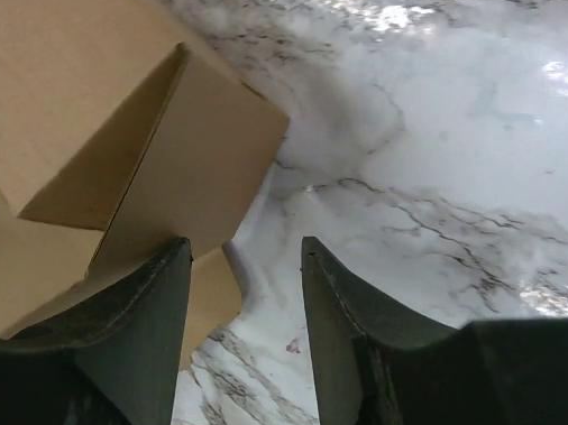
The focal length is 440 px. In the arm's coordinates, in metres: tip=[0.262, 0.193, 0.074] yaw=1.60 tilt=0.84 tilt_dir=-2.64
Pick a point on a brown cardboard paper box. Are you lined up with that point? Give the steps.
Brown cardboard paper box: pixel (116, 139)
Going straight down, the gripper lands at: (308, 212)
Error right in the image ≈ -0.012 m
Error up in the image ≈ 0.037 m
Image right, in the arm's axes = (cos(yaw), sin(yaw)) = (cos(1.60), sin(1.60)) = (-0.029, 1.000)
Image up, in the arm's axes = (-sin(yaw), cos(yaw)) = (-1.000, -0.029)
Move = error right * image right + error up * image up = -0.012 * (-0.029, 1.000) + 0.037 * (-1.000, -0.029) = (-0.037, -0.013) m
Goal = tip + move = (0.262, 0.193) + (-0.037, -0.013) = (0.225, 0.180) m
Distance to move = sqrt((-0.037)^2 + (-0.013)^2) = 0.039 m
Lined up (within 0.02 m)? 0.039 >= 0.02, so no
